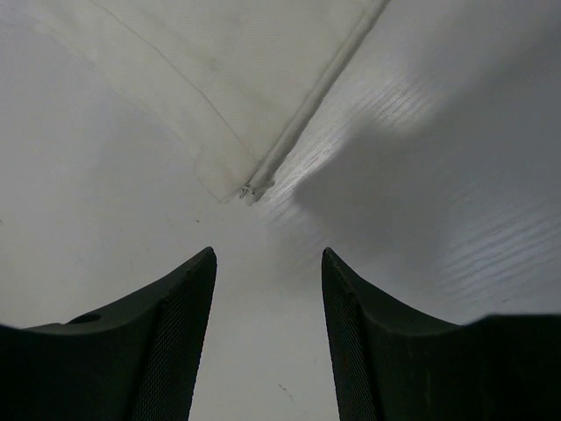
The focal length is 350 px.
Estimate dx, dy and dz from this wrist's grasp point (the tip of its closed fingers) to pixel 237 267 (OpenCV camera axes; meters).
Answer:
(-0.020, 0.016, 0.060)

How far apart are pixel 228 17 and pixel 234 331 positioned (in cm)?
18.3

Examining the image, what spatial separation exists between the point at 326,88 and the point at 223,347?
18.0cm

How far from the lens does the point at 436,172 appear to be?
0.483 ft

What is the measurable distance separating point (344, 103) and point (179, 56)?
92mm

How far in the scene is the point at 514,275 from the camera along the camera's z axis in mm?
148

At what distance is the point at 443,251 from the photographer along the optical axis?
157 millimetres

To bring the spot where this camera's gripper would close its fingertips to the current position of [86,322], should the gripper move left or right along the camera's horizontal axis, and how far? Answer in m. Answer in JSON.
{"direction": "left", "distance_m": 0.034}

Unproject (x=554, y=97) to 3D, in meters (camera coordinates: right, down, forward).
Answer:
(0.100, -0.042, 0.124)

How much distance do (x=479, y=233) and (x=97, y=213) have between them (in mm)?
238

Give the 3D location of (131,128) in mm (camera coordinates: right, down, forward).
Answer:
(-91, -52, 209)

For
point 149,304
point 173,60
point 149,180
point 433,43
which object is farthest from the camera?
point 149,180

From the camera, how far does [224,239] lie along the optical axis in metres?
0.21

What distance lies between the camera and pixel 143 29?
0.603 feet

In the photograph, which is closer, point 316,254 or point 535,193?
point 535,193

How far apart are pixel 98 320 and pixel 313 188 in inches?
4.72

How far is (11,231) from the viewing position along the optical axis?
299 millimetres

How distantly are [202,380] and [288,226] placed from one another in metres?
0.15

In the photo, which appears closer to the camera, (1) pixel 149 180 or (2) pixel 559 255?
(2) pixel 559 255

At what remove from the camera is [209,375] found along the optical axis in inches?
9.95

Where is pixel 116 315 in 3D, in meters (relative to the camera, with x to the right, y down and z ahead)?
(-0.037, 0.023, 0.076)

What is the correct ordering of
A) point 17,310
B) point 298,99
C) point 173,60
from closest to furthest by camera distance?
point 298,99 → point 173,60 → point 17,310

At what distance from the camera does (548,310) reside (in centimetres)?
14.7

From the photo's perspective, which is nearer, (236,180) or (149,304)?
(149,304)

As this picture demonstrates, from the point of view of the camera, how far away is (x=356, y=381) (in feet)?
0.24

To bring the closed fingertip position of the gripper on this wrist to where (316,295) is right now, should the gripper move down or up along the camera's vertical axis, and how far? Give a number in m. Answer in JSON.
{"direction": "down", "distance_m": 0.029}

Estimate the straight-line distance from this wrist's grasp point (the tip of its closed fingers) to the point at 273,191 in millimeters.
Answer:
44
